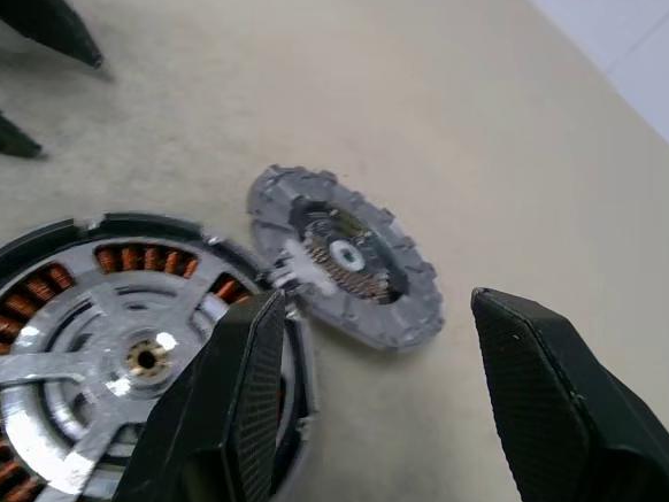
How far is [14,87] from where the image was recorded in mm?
168

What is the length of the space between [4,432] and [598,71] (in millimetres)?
711

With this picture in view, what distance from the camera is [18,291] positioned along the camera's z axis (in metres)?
0.112

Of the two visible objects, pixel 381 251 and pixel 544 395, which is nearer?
pixel 544 395

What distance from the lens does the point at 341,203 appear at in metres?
0.197

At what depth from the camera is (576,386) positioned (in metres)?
0.065

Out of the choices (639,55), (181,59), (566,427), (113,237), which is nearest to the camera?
(566,427)

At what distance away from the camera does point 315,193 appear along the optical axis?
188 millimetres

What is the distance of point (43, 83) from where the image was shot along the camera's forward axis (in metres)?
0.176

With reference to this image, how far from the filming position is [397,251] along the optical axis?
0.199 metres

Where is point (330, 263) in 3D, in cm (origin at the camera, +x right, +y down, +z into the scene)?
(-0.2, 0.5, 16.7)

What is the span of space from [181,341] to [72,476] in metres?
0.038

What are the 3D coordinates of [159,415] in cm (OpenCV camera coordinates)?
(-2.6, 2.4, 6.6)

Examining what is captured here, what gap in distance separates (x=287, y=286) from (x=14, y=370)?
7.2cm

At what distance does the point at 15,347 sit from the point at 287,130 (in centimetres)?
16.0

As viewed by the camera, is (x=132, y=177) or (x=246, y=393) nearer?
(x=246, y=393)

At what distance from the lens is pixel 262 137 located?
21.7 cm

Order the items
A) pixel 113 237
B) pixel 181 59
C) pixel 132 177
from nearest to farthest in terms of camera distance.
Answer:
pixel 113 237, pixel 132 177, pixel 181 59

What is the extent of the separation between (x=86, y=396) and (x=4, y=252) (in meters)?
0.042

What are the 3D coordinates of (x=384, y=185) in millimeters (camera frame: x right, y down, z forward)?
(26, -34, 238)

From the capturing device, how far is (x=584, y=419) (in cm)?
6.2

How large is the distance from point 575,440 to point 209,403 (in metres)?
0.051

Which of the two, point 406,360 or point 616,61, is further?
point 616,61
